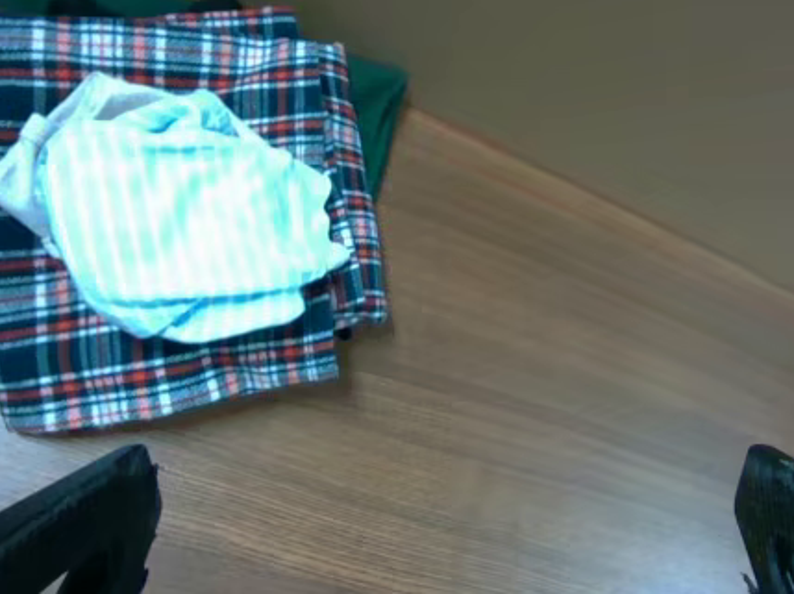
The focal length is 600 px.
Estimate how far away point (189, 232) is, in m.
0.316
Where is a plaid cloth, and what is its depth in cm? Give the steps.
Pixel: (78, 378)
Edge pixels: (131, 21), (195, 407)
Span in pixels = √((195 − 131)² + (407 − 21)²) = 391 px
Actual span ≈ 23.5 cm
Depth = focal length × actual span ÷ span in pixels = 600 × 23.5 ÷ 391 = 36.1 cm
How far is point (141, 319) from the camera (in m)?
0.312
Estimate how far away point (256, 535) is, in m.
0.384
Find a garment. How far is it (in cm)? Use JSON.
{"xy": [174, 208], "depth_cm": 31.4}
